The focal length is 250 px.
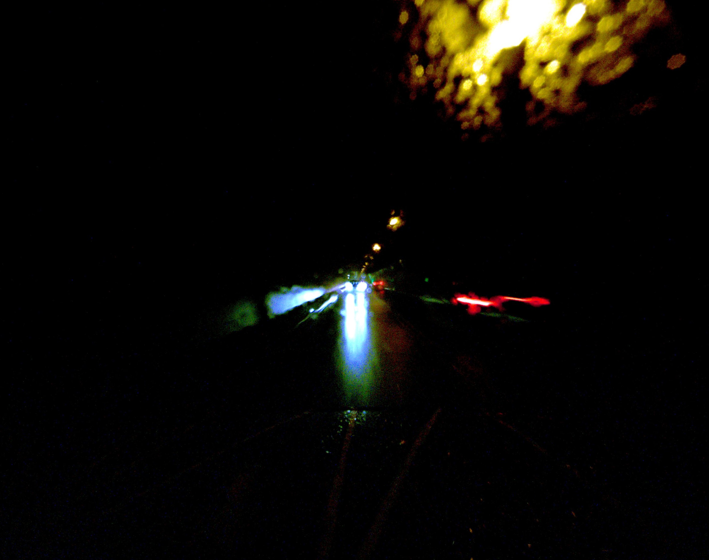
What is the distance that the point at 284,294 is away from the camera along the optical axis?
1207 centimetres

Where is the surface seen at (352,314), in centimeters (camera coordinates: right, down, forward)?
(-18, 158, 1236)

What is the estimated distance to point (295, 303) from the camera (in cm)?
1341

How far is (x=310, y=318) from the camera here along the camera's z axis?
35.7 ft

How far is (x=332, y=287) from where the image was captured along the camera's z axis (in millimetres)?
34332

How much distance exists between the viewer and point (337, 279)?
44740 mm

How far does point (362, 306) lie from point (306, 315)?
212 inches

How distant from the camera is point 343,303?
17965mm

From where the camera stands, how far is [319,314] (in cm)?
1260

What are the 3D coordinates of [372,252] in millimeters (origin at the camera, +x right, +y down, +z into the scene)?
(2004, -3674, 30419)

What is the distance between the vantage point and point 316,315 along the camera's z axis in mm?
12452

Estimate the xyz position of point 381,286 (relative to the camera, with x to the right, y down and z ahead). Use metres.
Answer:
(3.88, 0.57, 36.98)

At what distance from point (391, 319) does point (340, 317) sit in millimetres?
2336

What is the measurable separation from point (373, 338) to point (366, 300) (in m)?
14.0

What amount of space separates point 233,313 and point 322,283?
727 inches

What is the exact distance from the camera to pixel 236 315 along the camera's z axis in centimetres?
715
